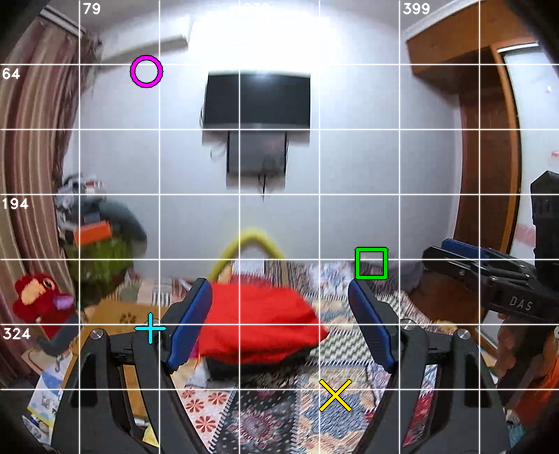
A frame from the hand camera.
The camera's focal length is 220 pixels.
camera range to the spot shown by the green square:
95.3 cm
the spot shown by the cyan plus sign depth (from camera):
7.5 cm
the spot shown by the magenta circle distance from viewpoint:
110.0 cm
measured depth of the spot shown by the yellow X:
34.3 cm
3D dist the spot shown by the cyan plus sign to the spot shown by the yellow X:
45.1 cm
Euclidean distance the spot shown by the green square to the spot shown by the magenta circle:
202.2 cm
